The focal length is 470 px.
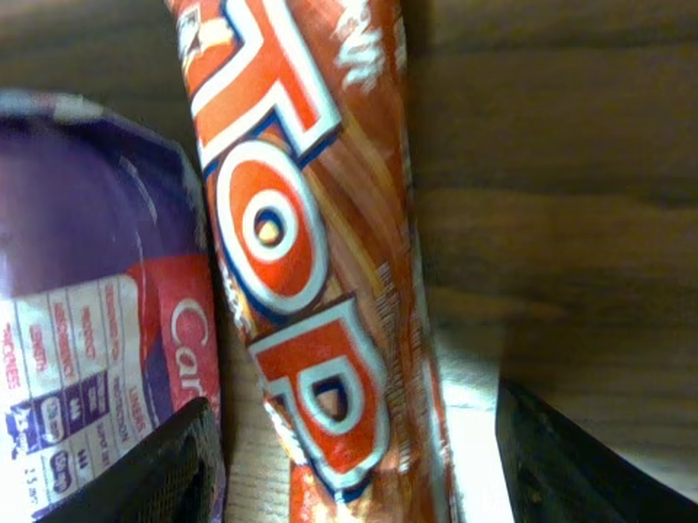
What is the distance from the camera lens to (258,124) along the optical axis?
0.080 meters

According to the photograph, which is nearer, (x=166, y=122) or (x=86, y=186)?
(x=86, y=186)

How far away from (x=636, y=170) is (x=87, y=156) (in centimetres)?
9.6

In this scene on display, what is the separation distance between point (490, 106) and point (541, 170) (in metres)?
0.015

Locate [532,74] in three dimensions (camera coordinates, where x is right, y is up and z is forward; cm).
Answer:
(3.3, 3.3, 8.3)

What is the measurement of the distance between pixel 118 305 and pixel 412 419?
0.058 m

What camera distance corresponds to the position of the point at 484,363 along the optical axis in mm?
97

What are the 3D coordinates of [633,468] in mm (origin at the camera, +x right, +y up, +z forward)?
(37, -27, 61)

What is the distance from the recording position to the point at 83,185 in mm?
81

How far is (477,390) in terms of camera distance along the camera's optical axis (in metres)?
0.098

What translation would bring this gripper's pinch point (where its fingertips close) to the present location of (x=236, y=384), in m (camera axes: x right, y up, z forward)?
(-0.028, 0.003, 0.026)

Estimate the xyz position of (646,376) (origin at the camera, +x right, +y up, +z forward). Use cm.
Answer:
(5.4, -2.1, 8.7)

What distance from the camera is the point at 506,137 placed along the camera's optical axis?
87 mm

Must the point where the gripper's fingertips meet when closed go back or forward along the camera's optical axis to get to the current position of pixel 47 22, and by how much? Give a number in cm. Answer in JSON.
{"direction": "forward", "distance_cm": 2.5}

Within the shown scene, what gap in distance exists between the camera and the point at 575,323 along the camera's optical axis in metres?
0.089

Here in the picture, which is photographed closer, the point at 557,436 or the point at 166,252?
the point at 557,436

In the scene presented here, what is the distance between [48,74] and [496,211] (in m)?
0.120

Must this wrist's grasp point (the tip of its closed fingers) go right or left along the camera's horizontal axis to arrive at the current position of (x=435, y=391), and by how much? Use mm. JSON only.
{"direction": "right", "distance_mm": 19}

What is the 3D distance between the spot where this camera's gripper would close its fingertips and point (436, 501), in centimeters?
2.4

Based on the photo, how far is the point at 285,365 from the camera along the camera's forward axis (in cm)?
8.5

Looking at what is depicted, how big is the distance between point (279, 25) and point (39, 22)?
8.5 centimetres

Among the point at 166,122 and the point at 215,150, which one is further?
the point at 166,122

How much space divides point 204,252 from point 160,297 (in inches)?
0.69

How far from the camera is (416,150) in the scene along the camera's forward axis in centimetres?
9.3

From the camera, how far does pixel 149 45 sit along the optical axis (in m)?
0.110
